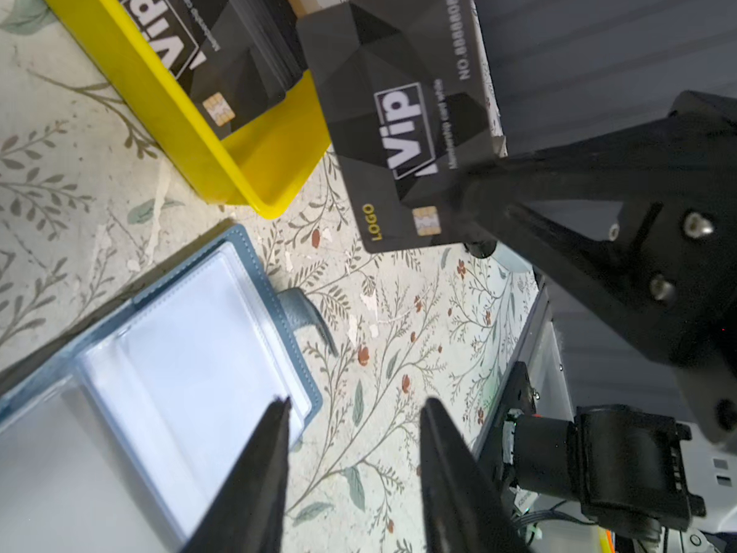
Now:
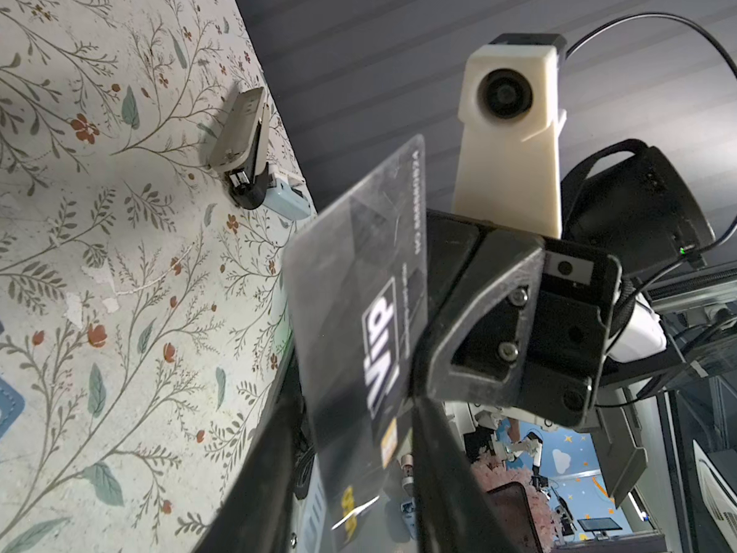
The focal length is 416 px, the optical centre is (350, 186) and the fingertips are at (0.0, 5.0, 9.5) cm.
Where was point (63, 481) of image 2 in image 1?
[333, 473]
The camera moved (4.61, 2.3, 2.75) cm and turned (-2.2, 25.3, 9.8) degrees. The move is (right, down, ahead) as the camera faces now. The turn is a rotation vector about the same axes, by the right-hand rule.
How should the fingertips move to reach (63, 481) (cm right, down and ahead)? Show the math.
In image 1: (333, 473)
Lens distortion: small
With the camera's turn undone = (333, 473) rotated by (2.2, -25.3, -9.8) degrees = (192, 491)
Parallax in x = 192 - 63 = 129 px
Pixels from centre = 192 - 350 = -158 px
Depth = (focal length × move right - pixels from centre × move ahead) / parallax = (416 × 4.61 - (-158) × 2.75) / 129 = (1917.76 - (-434.5)) / 129 = 2352.26 / 129 = 18.2 cm
Right of the camera ≈ -12.6 cm
Down from the camera ≈ 12.2 cm
Offset = (right, down, depth) - fingertips = (-12.6, 12.2, 18.2) - (0.0, 5.0, 9.5) = (-12.6, 7.2, 8.7) cm
Between the fingers? no
